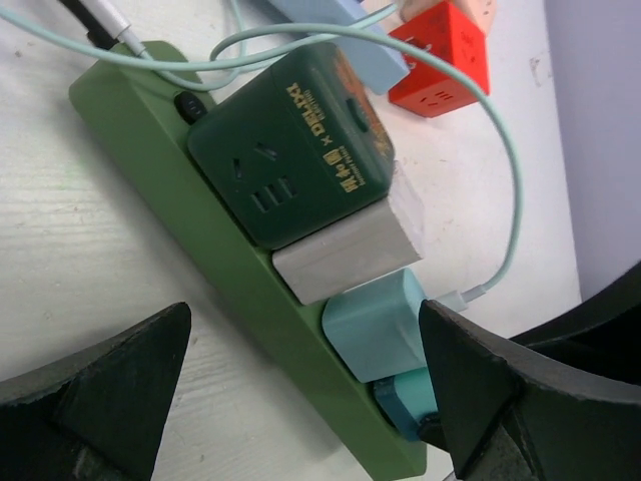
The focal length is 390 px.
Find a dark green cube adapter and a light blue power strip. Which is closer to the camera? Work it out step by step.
Dark green cube adapter: pixel (294, 150), depth: about 13.0 cm
Light blue power strip: pixel (379, 65), depth: about 25.5 cm
Comparison: 13.0 < 25.5
Closer to the camera: dark green cube adapter
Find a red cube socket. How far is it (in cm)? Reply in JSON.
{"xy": [442, 30], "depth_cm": 28.0}
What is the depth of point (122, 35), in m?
0.138
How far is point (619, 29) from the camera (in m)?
0.617
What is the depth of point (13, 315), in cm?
14.2
